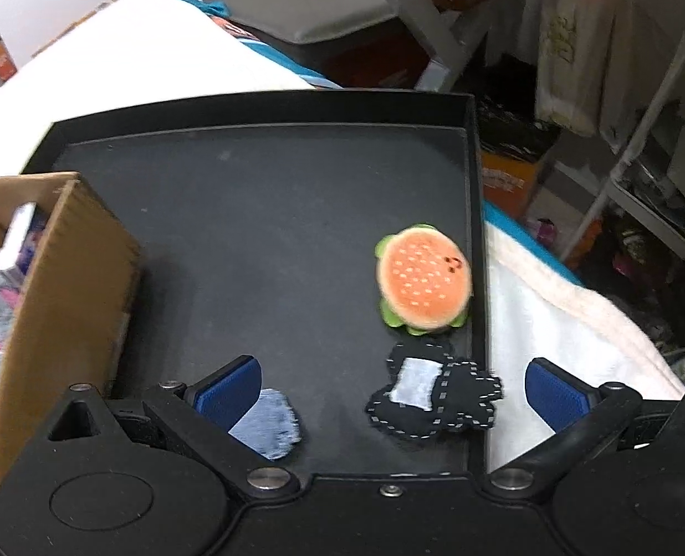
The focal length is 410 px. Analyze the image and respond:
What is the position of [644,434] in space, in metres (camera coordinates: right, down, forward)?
(0.067, 0.037, 0.071)

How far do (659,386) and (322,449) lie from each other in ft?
0.66

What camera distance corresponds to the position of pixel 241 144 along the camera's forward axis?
31.8cm

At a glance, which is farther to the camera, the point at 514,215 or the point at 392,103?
the point at 514,215

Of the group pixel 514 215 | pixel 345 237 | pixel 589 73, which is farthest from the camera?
pixel 514 215

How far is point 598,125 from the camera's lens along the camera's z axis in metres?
0.46

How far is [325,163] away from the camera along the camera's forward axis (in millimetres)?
297

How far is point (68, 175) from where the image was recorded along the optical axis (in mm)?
191

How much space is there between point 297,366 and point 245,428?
49 millimetres

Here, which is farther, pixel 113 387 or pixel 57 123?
pixel 57 123

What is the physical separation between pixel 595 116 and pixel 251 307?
0.50 meters

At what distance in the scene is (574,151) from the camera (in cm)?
73.5

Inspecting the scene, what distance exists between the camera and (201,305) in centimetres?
26.0

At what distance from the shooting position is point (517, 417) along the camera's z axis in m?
0.20

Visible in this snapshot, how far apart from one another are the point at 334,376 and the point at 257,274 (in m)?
0.08

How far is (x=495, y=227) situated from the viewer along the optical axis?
0.26 meters

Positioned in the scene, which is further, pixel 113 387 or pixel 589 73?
pixel 589 73

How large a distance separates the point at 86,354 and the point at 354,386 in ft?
0.52

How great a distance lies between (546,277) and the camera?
0.747 feet

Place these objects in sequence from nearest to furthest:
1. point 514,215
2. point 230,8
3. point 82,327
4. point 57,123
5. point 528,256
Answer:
point 82,327 < point 528,256 < point 57,123 < point 230,8 < point 514,215

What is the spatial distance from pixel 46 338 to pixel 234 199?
6.64 inches

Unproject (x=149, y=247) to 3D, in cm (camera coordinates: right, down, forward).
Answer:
(-14.6, -2.2, 28.6)

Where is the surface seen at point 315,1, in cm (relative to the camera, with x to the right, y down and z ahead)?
(-5.1, -40.4, 50.7)
